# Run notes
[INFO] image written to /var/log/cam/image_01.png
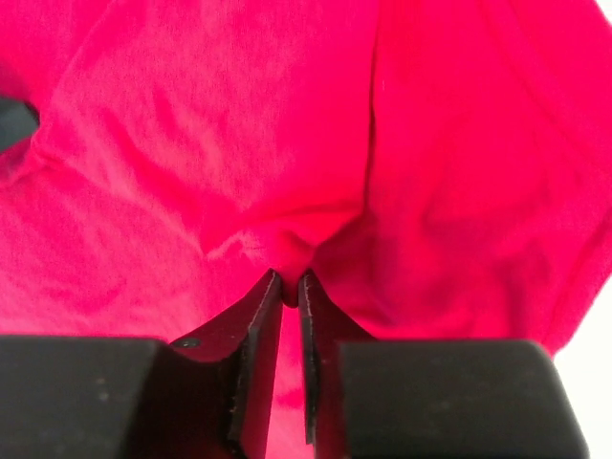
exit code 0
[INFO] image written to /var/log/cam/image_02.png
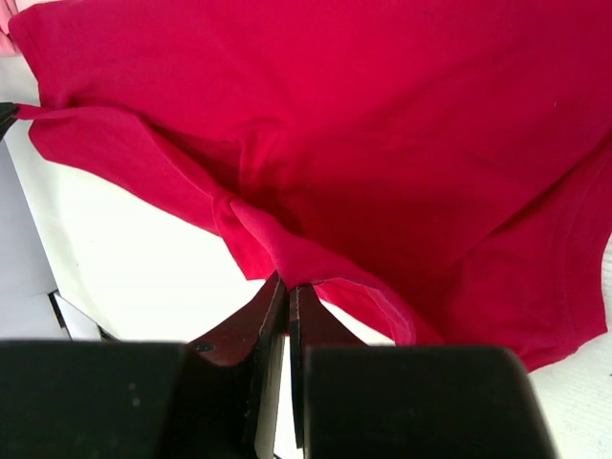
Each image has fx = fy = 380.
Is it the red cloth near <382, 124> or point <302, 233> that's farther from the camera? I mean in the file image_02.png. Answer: point <302, 233>
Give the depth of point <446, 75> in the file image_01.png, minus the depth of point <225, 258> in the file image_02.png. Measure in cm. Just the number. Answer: -29.0
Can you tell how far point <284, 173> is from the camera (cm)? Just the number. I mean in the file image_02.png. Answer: 29.7
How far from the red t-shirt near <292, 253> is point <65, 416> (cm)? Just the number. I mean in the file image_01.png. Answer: 11.6
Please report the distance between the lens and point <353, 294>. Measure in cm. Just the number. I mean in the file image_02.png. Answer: 29.7
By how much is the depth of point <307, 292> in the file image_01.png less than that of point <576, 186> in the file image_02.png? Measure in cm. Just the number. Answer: 7.1
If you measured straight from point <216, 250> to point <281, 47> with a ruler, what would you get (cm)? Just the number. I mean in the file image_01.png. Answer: 8.4
